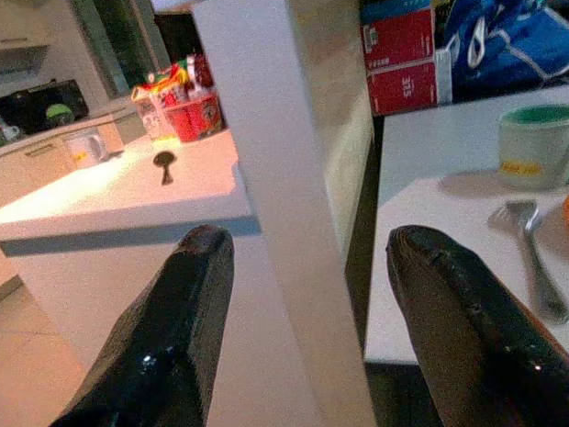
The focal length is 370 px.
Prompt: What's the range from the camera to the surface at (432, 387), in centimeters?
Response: About 8.1 cm

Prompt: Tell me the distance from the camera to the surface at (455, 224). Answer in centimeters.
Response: About 40.6 cm

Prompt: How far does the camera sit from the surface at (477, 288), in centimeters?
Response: About 6.7 cm

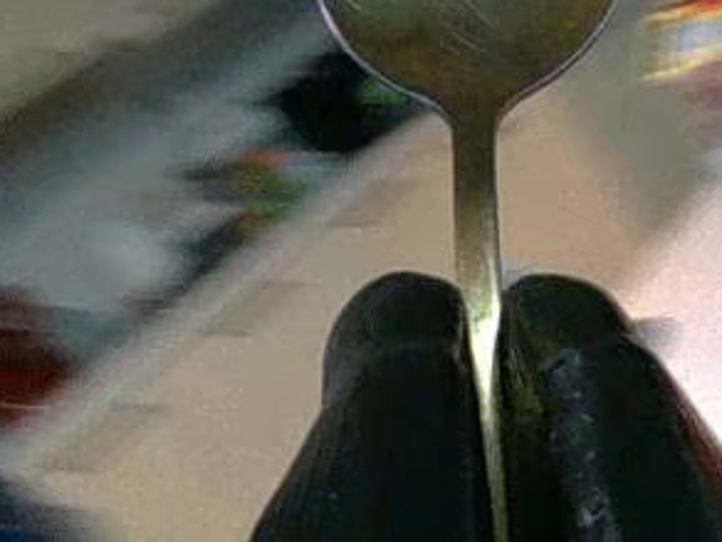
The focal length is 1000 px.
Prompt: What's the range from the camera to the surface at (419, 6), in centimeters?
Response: About 11.5 cm

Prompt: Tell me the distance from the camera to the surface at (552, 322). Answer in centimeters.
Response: About 8.5 cm

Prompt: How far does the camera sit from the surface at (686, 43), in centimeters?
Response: About 47.1 cm

